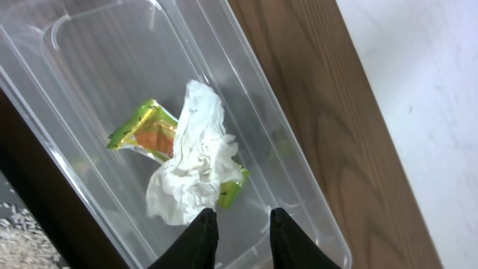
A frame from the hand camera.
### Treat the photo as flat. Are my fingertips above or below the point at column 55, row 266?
above

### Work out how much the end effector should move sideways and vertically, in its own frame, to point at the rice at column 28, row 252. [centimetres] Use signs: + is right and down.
[-18.1, 10.9]

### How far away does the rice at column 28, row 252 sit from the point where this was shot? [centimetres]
20.6

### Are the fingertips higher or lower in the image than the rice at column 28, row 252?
higher

